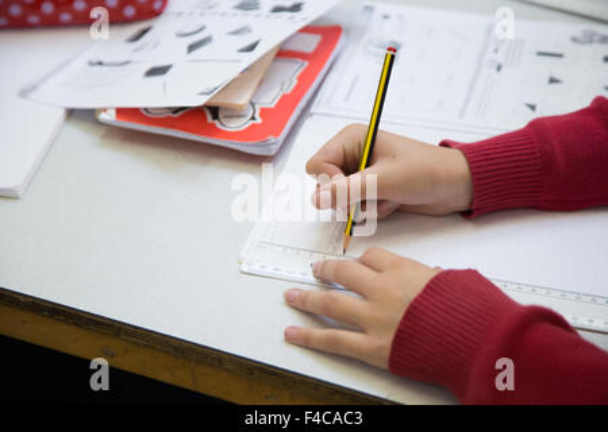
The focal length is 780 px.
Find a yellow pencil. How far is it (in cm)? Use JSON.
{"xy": [372, 137], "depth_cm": 57.8}
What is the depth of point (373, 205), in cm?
59.3
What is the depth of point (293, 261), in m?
0.584
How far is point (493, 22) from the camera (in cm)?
77.9
